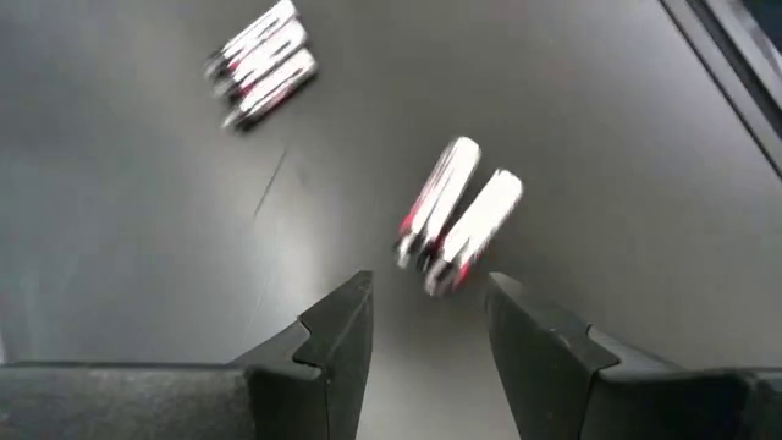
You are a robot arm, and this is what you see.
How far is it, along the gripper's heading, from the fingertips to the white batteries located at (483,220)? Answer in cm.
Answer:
Ignoring sideways offset, the white batteries located at (483,220) is ahead of the fingertips along the tool axis by 5.1 cm.
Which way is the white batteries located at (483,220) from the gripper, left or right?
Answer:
To bring the tool in line with the white batteries located at (483,220), nudge it right.
